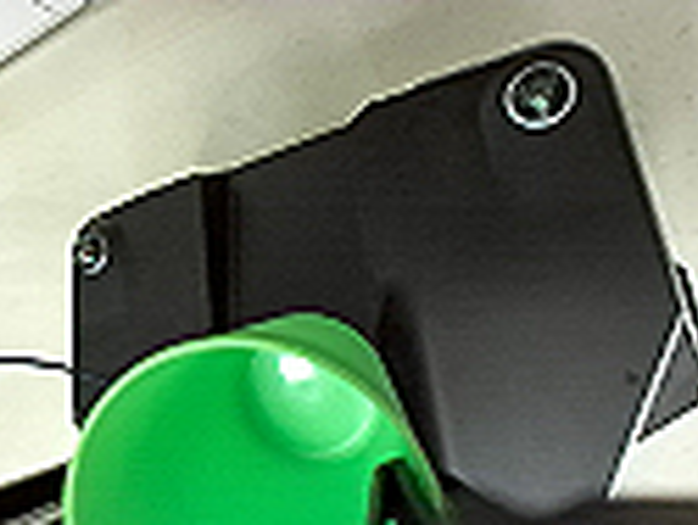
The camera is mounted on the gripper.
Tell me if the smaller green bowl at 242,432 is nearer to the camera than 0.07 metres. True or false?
False.
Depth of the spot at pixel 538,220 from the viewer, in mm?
414
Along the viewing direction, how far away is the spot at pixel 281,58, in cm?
86.3
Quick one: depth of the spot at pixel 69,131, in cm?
106.8
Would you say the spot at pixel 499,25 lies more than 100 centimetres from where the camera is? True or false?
False.
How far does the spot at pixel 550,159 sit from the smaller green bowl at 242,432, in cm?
34.3
